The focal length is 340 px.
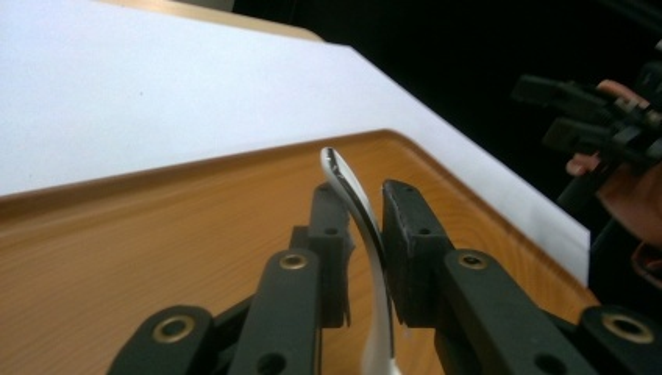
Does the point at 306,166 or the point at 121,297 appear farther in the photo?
the point at 306,166

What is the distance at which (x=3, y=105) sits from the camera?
0.178m

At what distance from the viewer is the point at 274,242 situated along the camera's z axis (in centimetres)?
19.1

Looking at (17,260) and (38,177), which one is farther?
(38,177)

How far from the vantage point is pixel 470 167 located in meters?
0.451

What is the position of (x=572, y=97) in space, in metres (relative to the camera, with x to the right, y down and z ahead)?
(0.234, -0.088, 0.327)

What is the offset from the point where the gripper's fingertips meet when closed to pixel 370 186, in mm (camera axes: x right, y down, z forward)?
(24, -8, 174)

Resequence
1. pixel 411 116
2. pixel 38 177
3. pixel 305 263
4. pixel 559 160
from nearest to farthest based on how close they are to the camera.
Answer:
pixel 305 263
pixel 38 177
pixel 411 116
pixel 559 160

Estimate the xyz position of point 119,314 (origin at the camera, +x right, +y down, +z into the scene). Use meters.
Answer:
(-0.081, 0.049, 0.129)

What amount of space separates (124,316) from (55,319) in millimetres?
21

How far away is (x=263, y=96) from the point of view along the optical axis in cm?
32.5

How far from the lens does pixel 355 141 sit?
33.0cm

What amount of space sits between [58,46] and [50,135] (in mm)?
101

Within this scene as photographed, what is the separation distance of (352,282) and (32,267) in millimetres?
145

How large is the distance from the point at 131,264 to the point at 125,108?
12.5 centimetres

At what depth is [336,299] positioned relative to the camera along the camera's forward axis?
0.078 meters

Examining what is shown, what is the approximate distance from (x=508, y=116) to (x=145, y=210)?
3.928 ft

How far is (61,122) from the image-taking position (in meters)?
0.187

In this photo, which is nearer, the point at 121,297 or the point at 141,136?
the point at 121,297

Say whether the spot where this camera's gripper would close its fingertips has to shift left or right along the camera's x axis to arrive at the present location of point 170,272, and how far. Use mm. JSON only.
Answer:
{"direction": "left", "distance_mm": 81}

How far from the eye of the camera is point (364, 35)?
4.308 feet

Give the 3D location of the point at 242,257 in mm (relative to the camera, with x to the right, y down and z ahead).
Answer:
(-46, 36, 174)

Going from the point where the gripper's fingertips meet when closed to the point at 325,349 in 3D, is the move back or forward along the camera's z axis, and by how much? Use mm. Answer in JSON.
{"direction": "forward", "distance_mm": 44}

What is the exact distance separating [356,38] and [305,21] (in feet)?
0.811

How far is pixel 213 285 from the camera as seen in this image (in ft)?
0.510

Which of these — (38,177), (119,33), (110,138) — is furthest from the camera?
(119,33)

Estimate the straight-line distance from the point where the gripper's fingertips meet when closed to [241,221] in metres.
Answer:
0.100
